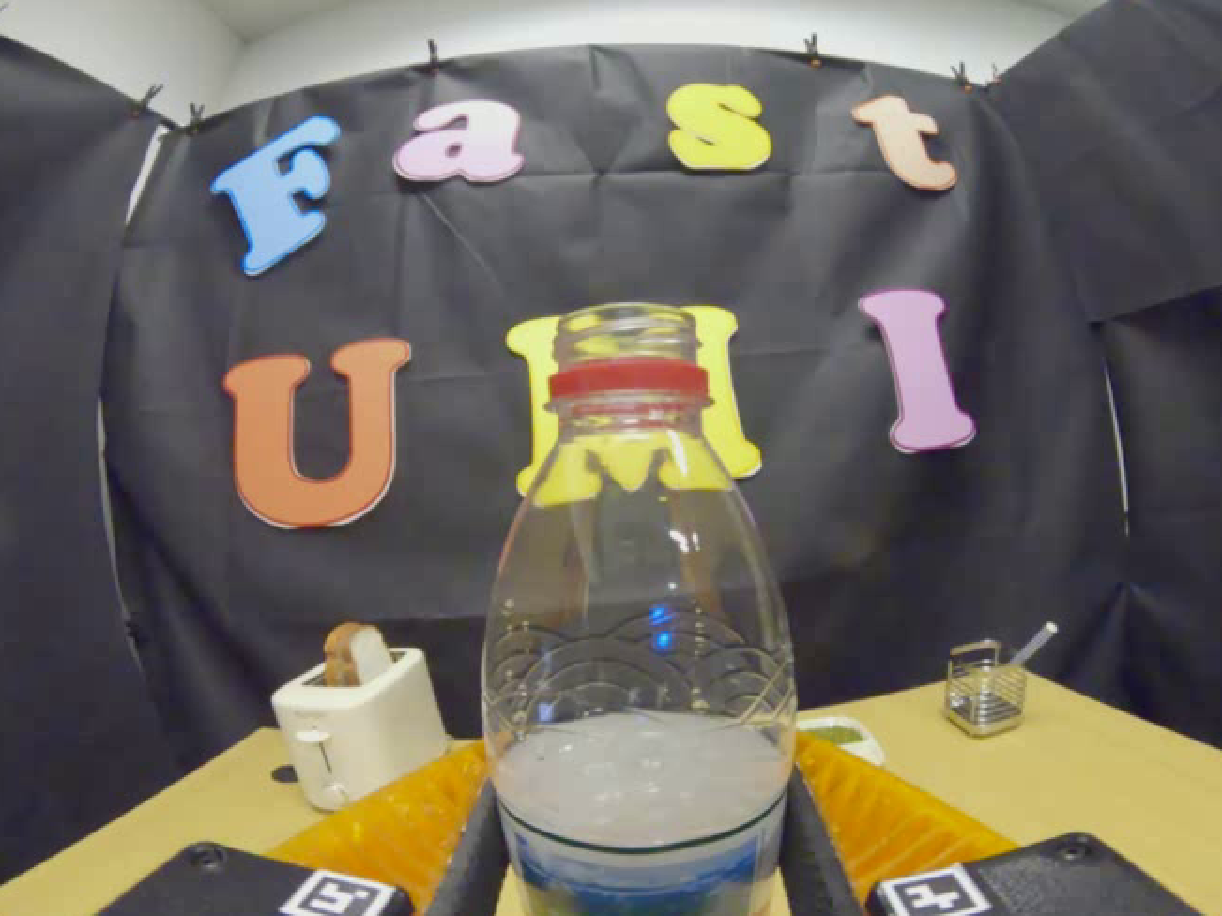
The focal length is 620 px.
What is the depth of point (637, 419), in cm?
10.5
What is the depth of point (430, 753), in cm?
63.9
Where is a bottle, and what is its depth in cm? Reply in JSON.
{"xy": [641, 652], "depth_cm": 9.3}
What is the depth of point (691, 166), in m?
0.883
